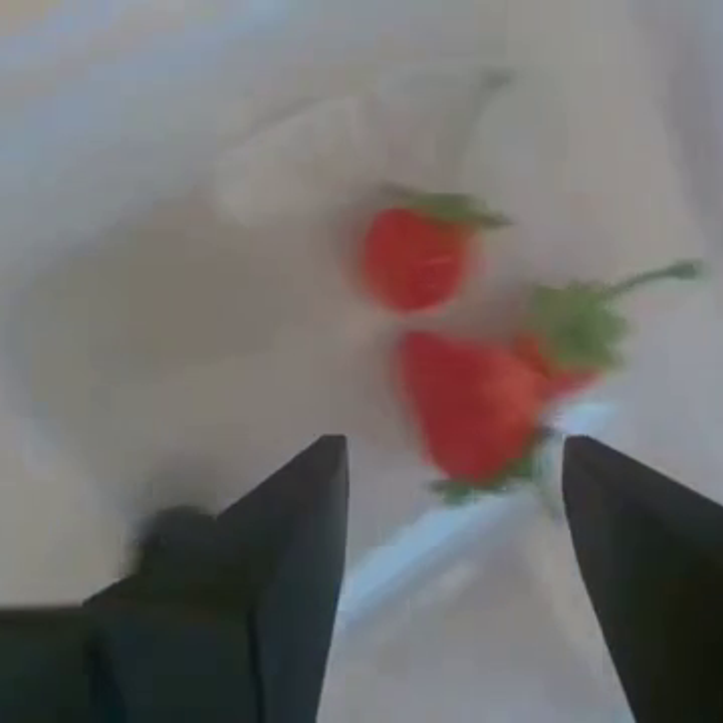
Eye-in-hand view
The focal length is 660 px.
Depth-wise, of the green stem seen at <683, 270> and the strawberry seen at <416, 250>, the nearer is the strawberry.
To fit around the strawberry seen at <416, 250>, the fingers should spread 2.4 centimeters.
